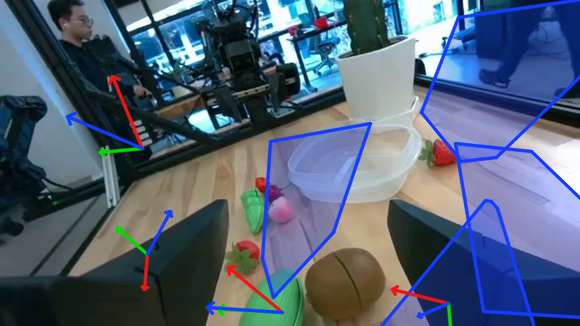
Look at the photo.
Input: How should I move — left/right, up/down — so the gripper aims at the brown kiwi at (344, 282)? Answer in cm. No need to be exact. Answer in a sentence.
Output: Shift it 3 cm right and 10 cm down.
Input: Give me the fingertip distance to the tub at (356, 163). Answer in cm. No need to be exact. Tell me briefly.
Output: roughly 35 cm
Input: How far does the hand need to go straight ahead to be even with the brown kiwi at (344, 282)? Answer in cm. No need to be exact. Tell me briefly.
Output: 8 cm forward.
